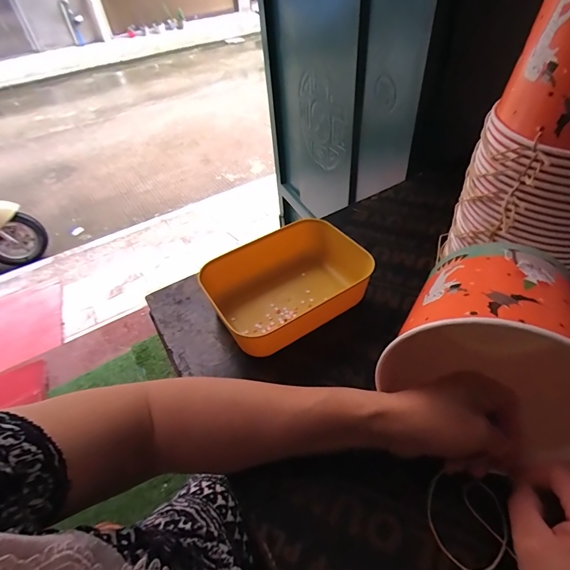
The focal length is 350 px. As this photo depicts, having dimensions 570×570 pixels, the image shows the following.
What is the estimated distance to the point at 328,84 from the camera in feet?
2.843

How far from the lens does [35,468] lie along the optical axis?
0.705ft

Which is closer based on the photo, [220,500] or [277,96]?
[220,500]

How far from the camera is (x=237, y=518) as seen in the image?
1.744 ft

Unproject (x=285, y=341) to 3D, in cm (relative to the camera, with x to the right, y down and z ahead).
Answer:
(0.0, 6.4, 39.6)

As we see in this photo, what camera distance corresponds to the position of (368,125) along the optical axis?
0.780 m

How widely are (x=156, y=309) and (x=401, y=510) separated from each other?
35.7cm

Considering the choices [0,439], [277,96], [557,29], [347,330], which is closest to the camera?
[0,439]

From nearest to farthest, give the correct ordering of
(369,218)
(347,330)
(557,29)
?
(557,29) → (347,330) → (369,218)

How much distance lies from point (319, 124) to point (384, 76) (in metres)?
0.298

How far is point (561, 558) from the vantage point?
0.218 metres

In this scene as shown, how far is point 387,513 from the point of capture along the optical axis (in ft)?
0.945

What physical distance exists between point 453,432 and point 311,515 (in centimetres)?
13.7

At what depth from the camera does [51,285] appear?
7.552 ft

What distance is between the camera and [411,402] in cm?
26.7

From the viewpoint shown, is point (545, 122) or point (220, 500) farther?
point (220, 500)

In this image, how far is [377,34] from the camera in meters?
0.676

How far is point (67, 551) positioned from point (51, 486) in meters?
0.041

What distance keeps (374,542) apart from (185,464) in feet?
0.538

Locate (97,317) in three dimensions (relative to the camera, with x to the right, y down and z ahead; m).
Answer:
(-1.010, 0.176, 1.894)

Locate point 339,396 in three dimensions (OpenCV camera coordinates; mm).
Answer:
(44, 90, 284)

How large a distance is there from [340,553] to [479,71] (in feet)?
2.282

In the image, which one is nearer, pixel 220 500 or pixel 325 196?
pixel 220 500
